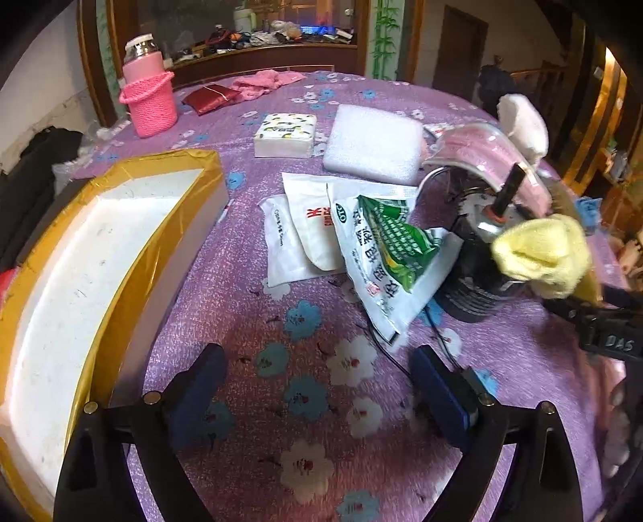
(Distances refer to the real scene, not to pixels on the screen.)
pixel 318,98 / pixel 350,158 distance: 0.27m
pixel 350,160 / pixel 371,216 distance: 0.09m
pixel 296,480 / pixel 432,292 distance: 0.11m
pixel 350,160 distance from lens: 0.19m
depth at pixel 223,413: 0.10m
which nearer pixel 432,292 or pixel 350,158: pixel 432,292
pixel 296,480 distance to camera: 0.08m
